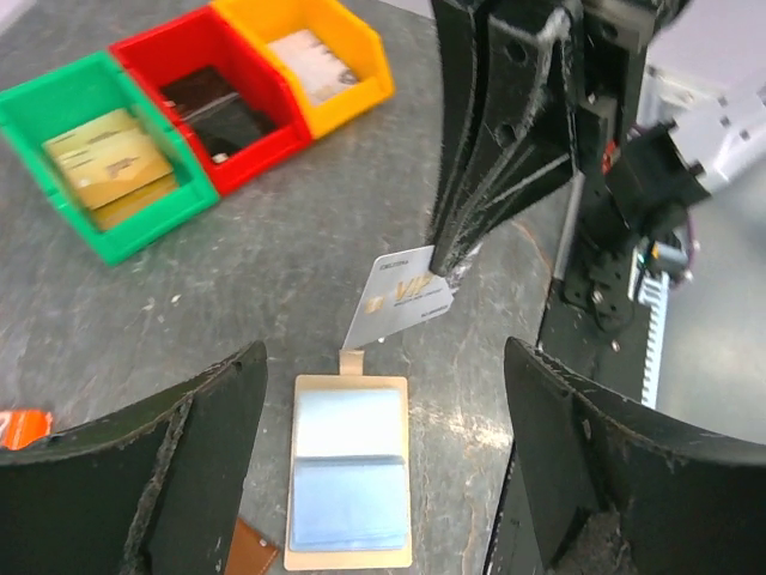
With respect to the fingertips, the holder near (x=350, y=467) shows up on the left side of the frame.
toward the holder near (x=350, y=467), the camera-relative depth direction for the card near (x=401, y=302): farther
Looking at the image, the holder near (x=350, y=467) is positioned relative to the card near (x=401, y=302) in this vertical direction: down.
